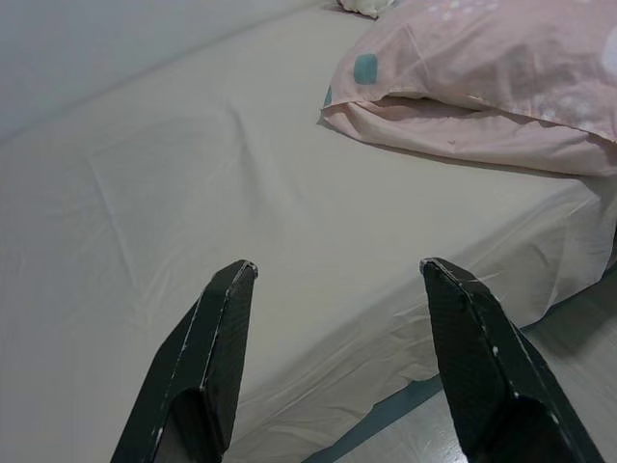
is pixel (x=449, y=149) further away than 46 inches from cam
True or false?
false

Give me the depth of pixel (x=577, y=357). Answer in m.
0.807 meters

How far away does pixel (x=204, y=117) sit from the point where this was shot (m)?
0.765 meters

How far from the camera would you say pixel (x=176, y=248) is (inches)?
22.2 inches

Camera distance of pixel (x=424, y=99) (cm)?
57.4 centimeters

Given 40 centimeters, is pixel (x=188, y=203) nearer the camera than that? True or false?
false

